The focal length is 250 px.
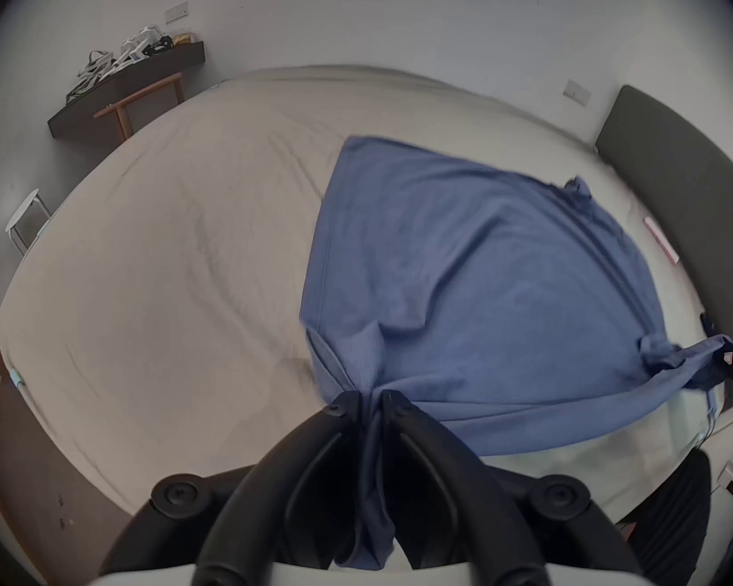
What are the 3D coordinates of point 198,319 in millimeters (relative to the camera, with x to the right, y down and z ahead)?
(-157, 26, 203)

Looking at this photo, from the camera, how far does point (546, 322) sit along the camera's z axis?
0.762ft

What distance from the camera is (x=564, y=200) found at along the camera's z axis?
384 mm

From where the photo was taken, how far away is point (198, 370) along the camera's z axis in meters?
0.179

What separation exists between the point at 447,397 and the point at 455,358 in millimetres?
36

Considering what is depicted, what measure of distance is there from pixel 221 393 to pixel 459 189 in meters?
0.396

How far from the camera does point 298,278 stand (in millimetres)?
238

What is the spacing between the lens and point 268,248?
0.836 ft

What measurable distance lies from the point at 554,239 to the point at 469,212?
0.492 ft

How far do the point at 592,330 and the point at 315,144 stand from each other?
51.1 centimetres

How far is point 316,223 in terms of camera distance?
11.00 inches

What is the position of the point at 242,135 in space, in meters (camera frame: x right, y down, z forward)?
(-0.254, -0.318, 0.407)

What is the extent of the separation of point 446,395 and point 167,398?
23.4 cm

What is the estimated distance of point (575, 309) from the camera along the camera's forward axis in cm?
24.5

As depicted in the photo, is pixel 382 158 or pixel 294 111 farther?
pixel 294 111

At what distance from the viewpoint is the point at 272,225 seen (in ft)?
0.899

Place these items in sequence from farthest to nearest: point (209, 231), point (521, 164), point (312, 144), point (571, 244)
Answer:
point (521, 164)
point (312, 144)
point (571, 244)
point (209, 231)

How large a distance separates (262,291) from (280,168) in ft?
0.724

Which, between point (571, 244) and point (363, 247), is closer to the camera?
point (363, 247)

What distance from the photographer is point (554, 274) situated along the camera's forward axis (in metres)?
0.271

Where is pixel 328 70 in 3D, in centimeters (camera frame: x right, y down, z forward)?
(-17.3, -98.1, 81.9)

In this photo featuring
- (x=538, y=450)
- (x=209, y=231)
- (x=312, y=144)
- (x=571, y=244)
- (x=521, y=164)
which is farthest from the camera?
(x=521, y=164)
